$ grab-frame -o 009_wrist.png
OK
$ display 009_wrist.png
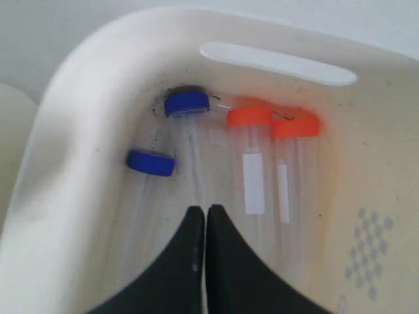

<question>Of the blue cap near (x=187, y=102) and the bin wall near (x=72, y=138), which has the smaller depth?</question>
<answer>the bin wall</answer>
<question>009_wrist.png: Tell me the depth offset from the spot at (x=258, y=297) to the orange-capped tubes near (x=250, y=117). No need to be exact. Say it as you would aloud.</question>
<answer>one hundred seventy-six millimetres</answer>
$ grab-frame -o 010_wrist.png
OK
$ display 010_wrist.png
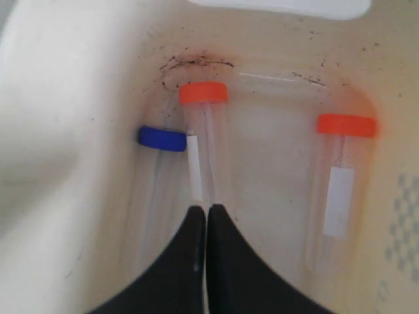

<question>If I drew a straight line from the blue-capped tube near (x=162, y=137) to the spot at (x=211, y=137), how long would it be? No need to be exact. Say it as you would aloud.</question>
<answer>thirty-eight millimetres</answer>
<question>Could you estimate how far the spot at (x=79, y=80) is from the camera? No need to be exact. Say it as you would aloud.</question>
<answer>one hundred sixty millimetres</answer>
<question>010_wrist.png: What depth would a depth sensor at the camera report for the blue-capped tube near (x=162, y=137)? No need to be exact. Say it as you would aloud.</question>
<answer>two hundred thirty-three millimetres</answer>
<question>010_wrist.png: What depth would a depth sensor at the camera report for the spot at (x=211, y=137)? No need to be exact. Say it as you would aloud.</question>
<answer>two hundred forty-three millimetres</answer>
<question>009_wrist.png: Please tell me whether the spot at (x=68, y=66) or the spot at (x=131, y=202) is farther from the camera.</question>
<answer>the spot at (x=131, y=202)</answer>
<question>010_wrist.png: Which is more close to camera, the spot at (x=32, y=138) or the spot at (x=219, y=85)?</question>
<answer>the spot at (x=32, y=138)</answer>
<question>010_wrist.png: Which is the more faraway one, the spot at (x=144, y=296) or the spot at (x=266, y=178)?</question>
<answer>the spot at (x=266, y=178)</answer>
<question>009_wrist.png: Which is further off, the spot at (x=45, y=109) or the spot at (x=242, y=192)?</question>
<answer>the spot at (x=242, y=192)</answer>
